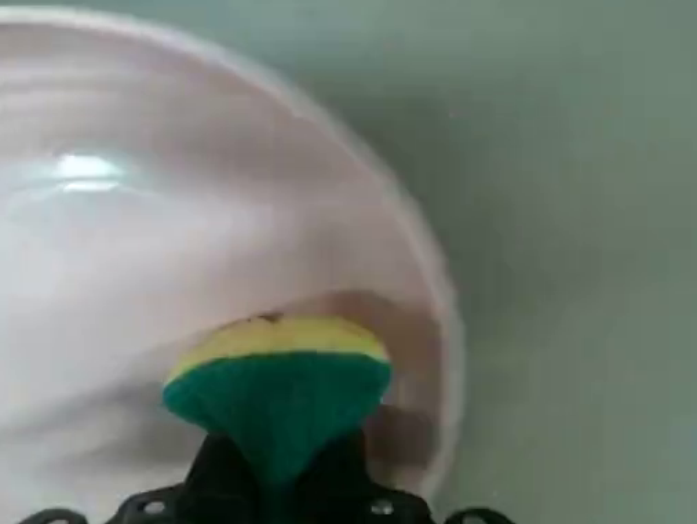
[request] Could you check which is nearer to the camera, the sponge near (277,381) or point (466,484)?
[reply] sponge near (277,381)
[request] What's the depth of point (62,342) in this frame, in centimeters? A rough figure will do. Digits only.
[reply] 15
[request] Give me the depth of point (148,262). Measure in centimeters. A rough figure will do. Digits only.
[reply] 15
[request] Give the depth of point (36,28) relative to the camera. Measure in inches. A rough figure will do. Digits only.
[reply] 4
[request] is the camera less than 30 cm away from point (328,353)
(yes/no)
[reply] yes
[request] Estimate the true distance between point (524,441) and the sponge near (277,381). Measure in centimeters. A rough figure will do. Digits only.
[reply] 11
